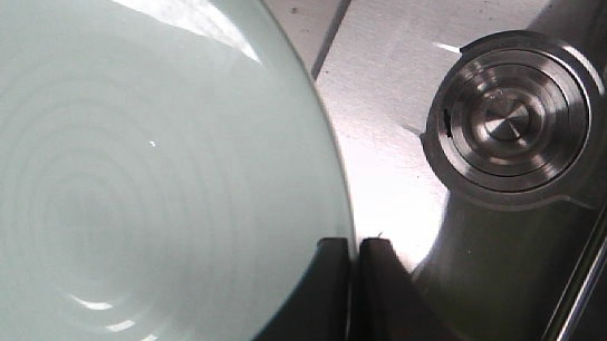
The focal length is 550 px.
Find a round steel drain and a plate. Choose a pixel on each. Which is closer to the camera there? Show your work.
Round steel drain: pixel (511, 108), depth ≈ 42.0 cm
Plate: pixel (172, 181), depth ≈ 14.4 cm
Depths: 14.4 < 42.0
Answer: plate
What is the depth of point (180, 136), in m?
0.14
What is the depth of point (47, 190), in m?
0.16
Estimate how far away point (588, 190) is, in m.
0.39
